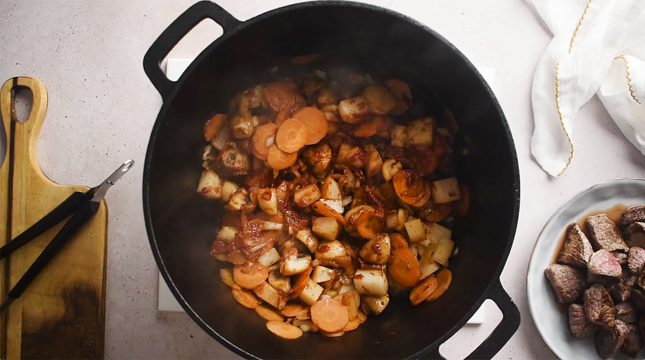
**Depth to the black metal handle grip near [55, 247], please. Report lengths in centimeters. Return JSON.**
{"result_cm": 47.6}

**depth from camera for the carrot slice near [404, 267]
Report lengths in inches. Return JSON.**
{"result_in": 17.8}

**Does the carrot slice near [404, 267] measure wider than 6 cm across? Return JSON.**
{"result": false}

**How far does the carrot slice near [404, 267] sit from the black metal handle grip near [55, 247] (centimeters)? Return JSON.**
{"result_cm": 27.9}

